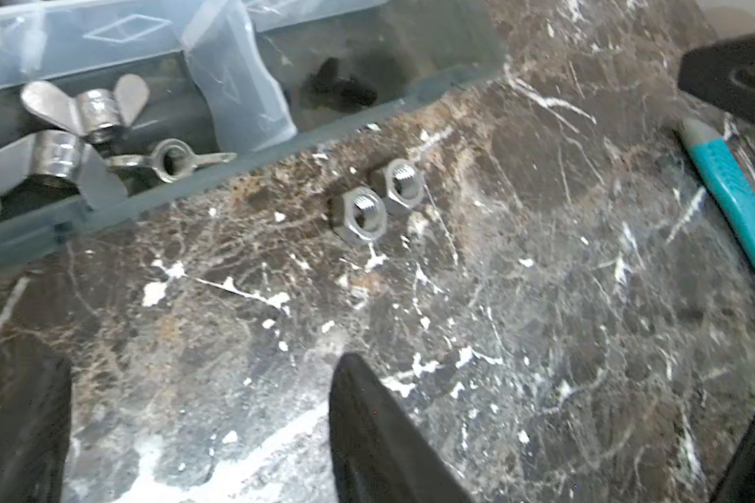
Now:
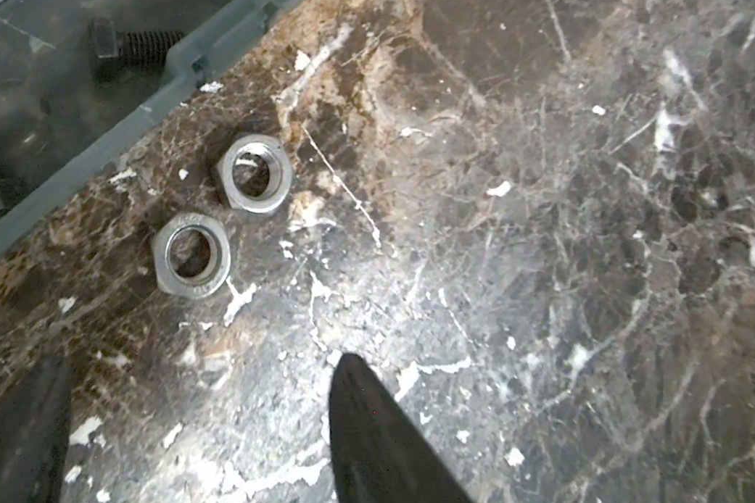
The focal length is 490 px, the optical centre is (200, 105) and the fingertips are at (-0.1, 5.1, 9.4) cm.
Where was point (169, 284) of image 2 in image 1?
[353, 227]
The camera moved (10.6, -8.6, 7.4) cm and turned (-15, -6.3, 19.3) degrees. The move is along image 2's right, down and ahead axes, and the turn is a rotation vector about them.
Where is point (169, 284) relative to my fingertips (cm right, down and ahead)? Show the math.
Same point in image 1: (353, 227)
Lens distortion: small
Corrected for the turn = (353, 227) rotated by (15, 6.3, -19.3) degrees = (422, 33)
Parallax in x = 422 − 169 = 253 px
Pixels from centre = 422 − 200 = 222 px
Depth = (focal length × move right − pixels from centre × move ahead) ÷ parallax = (490 × 10.6 − 222 × 7.4) ÷ 253 = (5194 − 1642.8) ÷ 253 = 3551.2 ÷ 253 = 14.0 cm
Right of the camera ≈ -0.9 cm
Down from the camera ≈ 4.8 cm
From the fingertips = (right, down, depth) − fingertips = (-0.9, 4.8, 14.0) − (-0.1, 5.1, 9.4) = (-0.8, -0.3, 4.6) cm
If I closed now, would that point be between the fingertips? no
